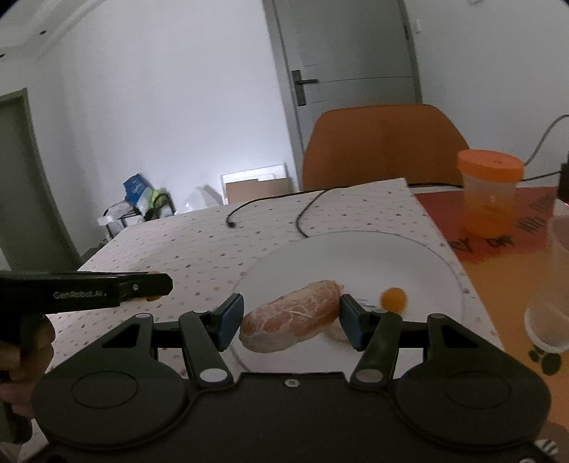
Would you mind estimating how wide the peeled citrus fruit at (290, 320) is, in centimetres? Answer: 2.4
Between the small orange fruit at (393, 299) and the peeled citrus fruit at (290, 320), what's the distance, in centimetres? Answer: 13.4
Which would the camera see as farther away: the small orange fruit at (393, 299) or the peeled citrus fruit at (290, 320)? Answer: small orange fruit
